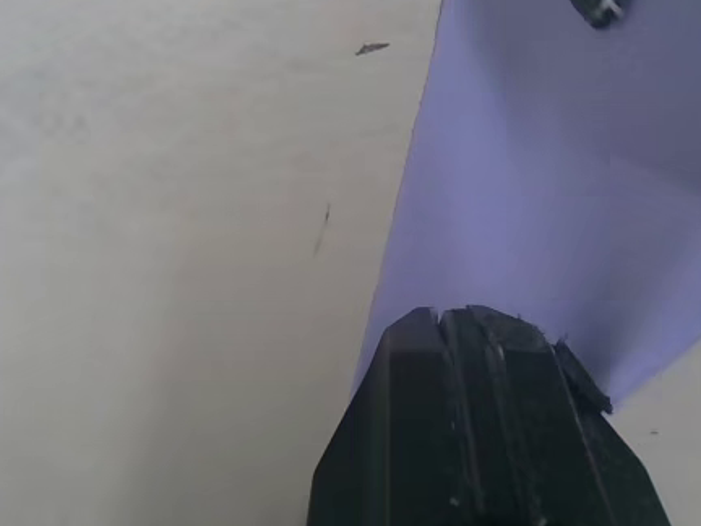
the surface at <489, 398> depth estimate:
6.4 cm
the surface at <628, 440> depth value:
7.5 cm
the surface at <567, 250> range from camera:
9.5 cm
